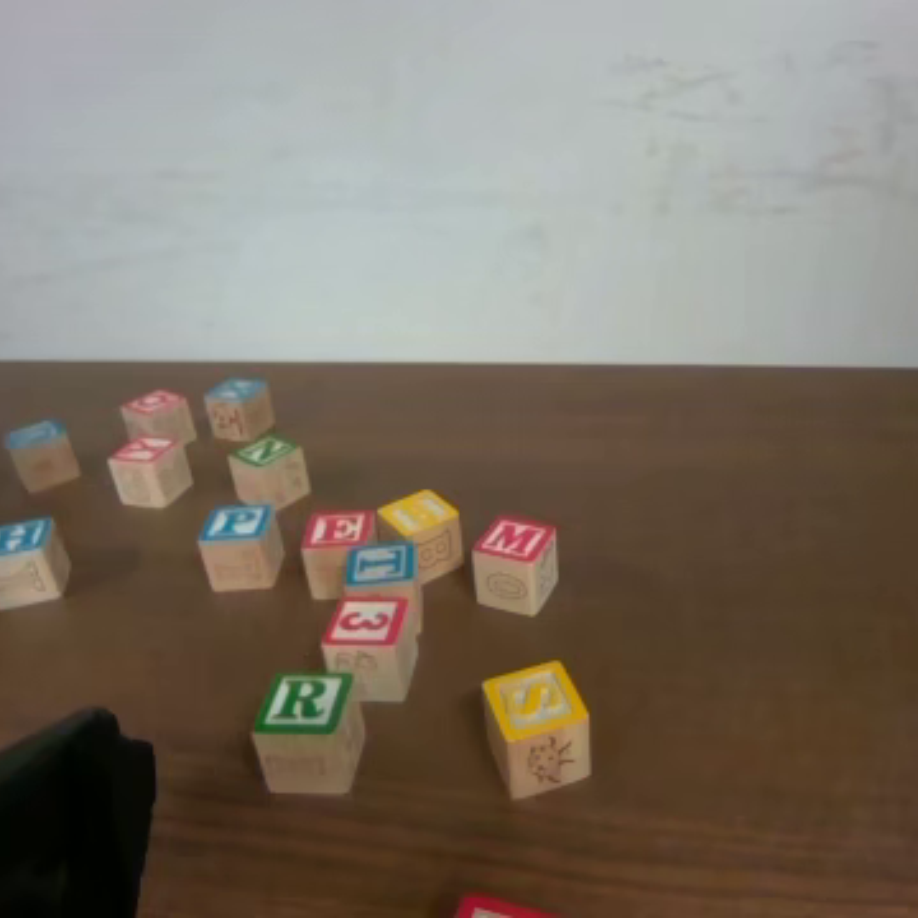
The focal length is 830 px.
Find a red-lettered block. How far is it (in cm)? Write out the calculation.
Pixel: (516, 552)
Edge pixels: (515, 518), (515, 610)
Size in pixels = 610 - 518 = 92 px
Real size ≈ 4.2 cm
Depth = focal length · real size / size in pixels = 830 · 4.2 / 92 = 37.9 cm
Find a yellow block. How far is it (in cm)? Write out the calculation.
Pixel: (531, 697)
Edge pixels: (496, 712), (574, 689)
Size in pixels = √((574 - 496)² + (712 - 689)²) = 81 px
Real size ≈ 2.9 cm
Depth = focal length · real size / size in pixels = 830 · 2.9 / 81 = 29.7 cm
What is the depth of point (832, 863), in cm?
26.6
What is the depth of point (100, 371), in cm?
67.0
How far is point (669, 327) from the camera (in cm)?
61.2
